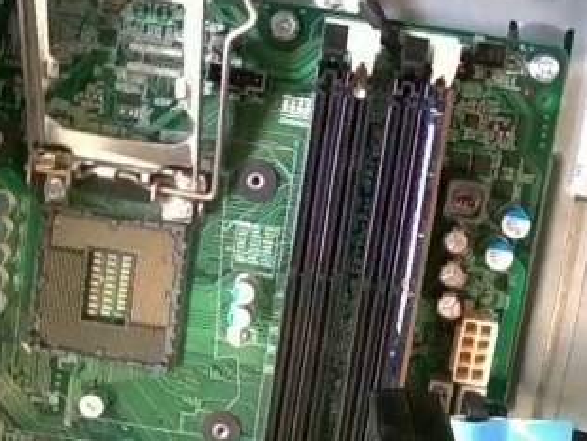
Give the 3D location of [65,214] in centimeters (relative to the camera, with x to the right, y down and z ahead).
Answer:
(-6.4, -0.2, 21.7)

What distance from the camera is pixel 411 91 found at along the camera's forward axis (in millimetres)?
190

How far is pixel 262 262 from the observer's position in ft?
0.708

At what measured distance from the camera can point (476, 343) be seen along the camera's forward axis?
20.2cm

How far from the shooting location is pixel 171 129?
212 mm

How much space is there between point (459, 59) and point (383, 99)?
26 mm

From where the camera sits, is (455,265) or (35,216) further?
(35,216)

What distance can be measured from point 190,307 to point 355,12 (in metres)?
0.096

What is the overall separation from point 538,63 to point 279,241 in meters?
0.087

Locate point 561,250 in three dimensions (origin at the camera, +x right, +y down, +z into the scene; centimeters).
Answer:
(8.0, 0.9, 21.7)

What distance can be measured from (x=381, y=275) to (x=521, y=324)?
4.8cm

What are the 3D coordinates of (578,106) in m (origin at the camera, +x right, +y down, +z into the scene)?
(0.083, -0.033, 0.210)

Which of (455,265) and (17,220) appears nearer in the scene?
(455,265)

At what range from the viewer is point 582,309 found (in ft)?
0.735

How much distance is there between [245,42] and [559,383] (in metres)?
0.140

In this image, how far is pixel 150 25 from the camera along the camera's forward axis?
0.685ft

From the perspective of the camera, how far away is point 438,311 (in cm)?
20.2

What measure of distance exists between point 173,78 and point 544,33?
0.106 metres

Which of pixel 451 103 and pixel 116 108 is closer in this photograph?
pixel 451 103

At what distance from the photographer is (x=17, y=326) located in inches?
8.87

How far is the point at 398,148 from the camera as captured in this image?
0.201 meters
